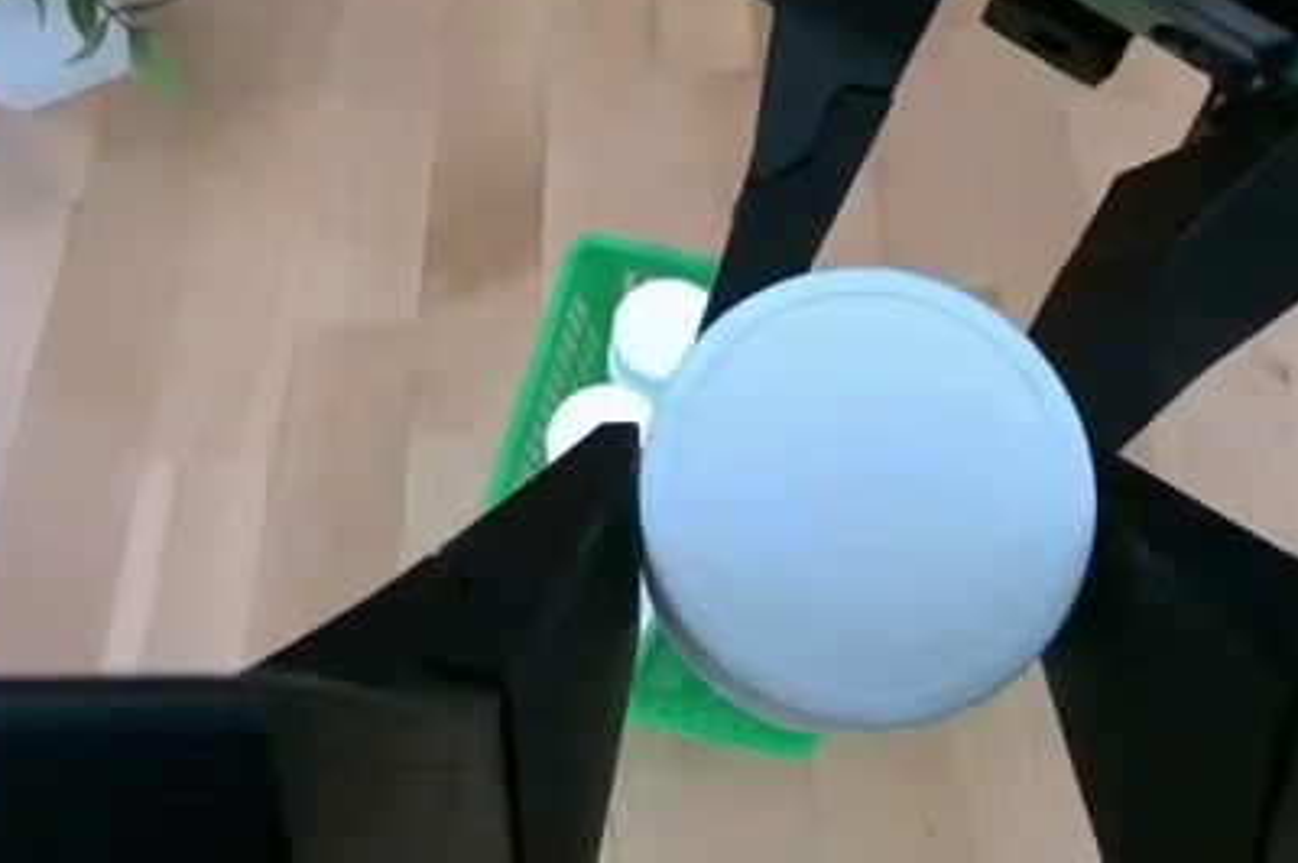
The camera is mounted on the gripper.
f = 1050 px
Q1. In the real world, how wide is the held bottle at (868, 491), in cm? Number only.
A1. 4

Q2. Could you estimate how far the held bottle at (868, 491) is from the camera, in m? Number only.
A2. 0.08

